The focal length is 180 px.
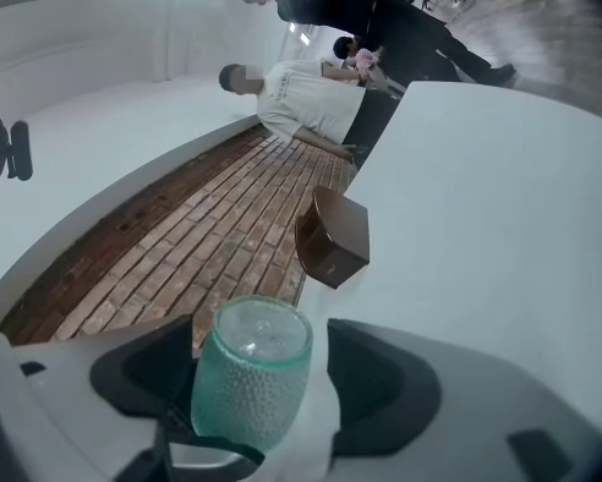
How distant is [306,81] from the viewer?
0.829m

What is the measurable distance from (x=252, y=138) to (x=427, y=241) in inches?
49.19

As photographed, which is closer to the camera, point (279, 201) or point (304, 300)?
point (304, 300)

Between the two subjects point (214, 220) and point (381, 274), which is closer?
point (381, 274)

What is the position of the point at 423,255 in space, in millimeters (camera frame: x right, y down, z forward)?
(136, 16, 193)

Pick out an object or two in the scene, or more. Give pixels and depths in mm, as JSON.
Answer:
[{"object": "cup", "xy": [246, 390], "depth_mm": 64}]

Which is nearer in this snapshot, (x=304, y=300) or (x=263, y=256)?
(x=304, y=300)

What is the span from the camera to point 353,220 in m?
0.341

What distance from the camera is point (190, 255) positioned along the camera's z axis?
0.491 metres

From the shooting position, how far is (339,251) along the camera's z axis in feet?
0.954

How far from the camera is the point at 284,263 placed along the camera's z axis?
24.21 inches

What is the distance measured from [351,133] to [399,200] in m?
0.860

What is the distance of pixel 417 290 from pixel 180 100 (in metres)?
1.585

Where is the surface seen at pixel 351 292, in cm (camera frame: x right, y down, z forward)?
(8.4, 8.5, 30.1)

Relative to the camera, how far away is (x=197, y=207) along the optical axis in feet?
2.000

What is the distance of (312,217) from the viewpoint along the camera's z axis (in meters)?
0.356

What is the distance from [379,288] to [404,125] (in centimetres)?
35.9

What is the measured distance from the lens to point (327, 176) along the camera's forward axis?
113.5 centimetres
